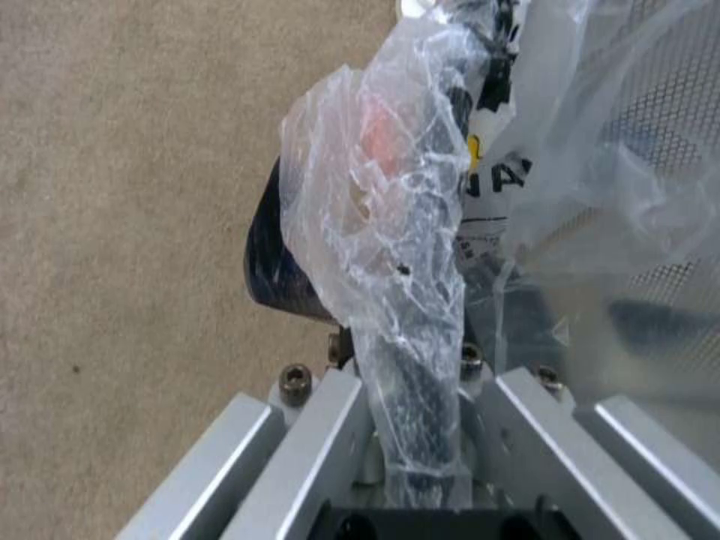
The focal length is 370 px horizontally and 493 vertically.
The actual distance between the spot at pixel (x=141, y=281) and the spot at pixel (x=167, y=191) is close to 4 inches.
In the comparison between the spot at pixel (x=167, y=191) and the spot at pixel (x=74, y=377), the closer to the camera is the spot at pixel (x=74, y=377).
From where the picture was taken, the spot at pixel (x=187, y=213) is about 18 inches away.
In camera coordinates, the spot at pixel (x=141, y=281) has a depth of 17 inches.
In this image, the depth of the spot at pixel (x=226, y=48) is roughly 20 inches.
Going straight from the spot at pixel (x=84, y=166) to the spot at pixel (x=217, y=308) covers 8 inches.
